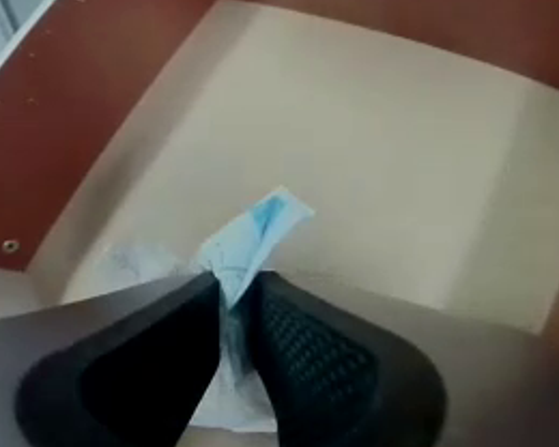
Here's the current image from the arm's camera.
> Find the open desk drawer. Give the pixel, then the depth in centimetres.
(x=418, y=125), 16.3 cm
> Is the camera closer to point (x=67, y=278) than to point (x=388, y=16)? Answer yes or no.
no
